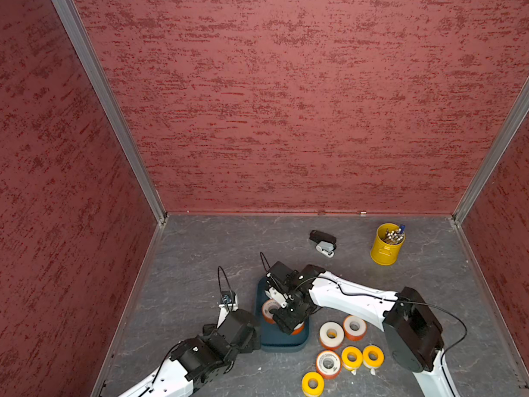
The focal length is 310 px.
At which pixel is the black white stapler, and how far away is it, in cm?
(325, 245), 109.8 cm
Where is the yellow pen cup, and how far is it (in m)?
(390, 238), 0.944 m
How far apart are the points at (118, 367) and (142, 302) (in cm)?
20.7
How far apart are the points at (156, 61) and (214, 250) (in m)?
0.591
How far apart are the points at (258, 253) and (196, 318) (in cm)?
30.3
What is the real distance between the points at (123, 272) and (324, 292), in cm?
73.7
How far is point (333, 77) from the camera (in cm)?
85.8
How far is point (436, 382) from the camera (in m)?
0.579
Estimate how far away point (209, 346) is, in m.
0.612
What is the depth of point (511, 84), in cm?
88.0
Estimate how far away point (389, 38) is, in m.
0.787
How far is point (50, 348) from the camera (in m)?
0.714
